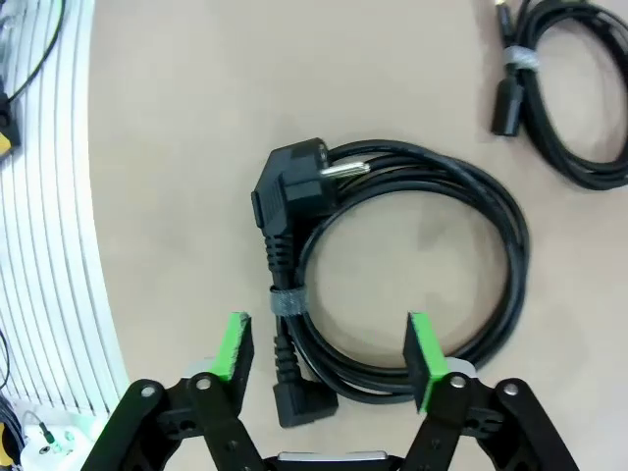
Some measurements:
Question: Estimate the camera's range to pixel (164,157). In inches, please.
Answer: It's 7.4 inches away.

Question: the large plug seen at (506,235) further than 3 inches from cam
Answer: yes

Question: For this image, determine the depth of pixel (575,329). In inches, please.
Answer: Somewhere near 7.8 inches.

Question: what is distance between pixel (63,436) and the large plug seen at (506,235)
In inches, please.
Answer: Somewhere around 22.9 inches.

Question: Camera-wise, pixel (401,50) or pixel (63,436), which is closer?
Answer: Pixel (401,50) is closer to the camera.

